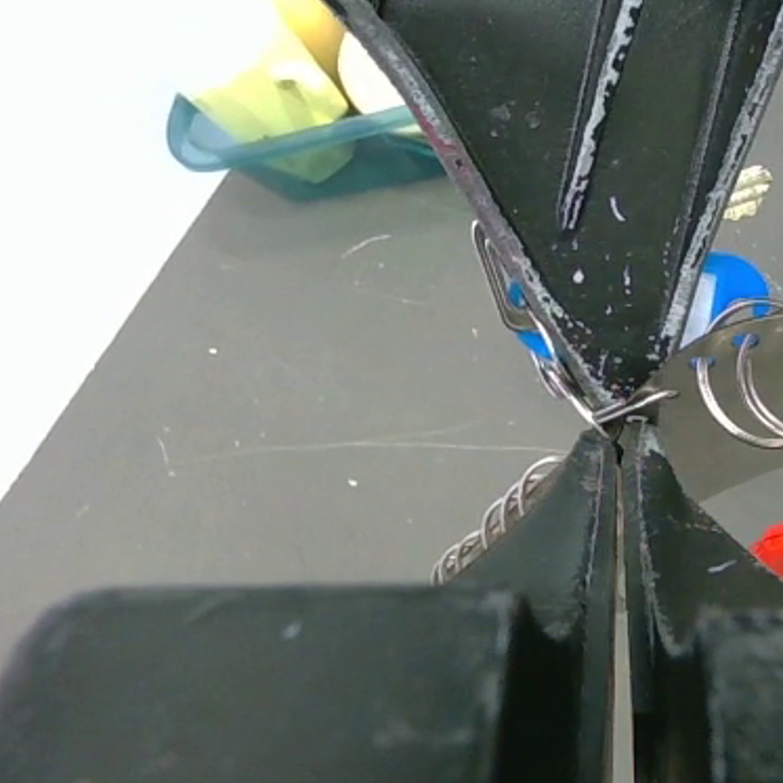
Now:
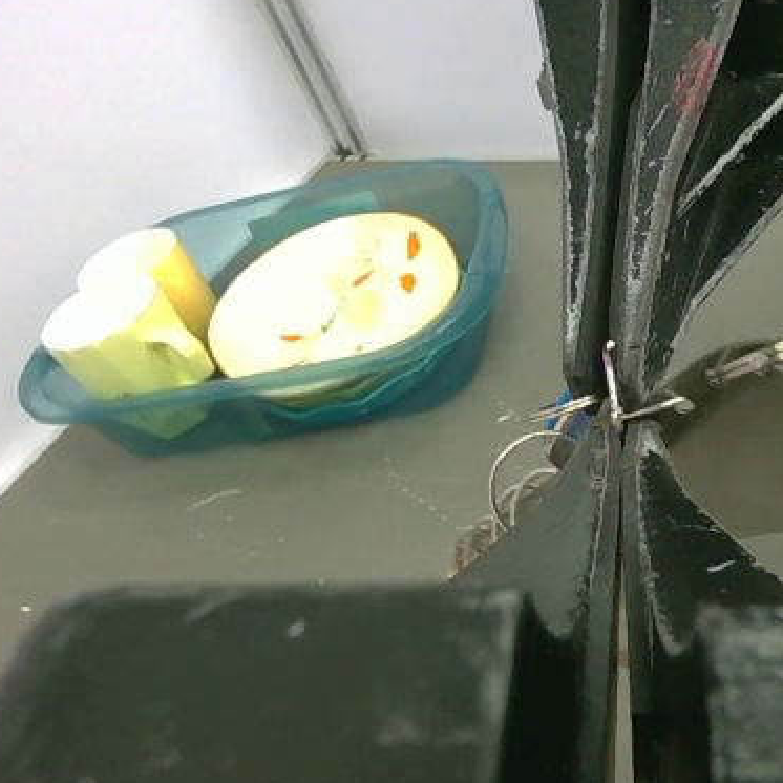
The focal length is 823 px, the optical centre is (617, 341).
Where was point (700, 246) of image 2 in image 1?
moved
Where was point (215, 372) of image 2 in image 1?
[348, 109]
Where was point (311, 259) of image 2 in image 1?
out of view
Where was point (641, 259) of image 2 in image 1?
moved
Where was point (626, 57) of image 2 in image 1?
moved
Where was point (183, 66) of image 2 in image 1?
out of view
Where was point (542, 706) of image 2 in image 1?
on the gripper
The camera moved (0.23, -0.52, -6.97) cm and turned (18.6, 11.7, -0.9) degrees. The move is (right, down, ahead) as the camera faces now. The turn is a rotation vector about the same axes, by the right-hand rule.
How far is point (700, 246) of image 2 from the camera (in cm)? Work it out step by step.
In image 1: it moved, so can't triangulate
Estimated depth ≈ 17.0 cm
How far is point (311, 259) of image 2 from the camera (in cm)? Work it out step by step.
In image 1: out of view, so can't triangulate
Estimated depth ≈ 69.7 cm
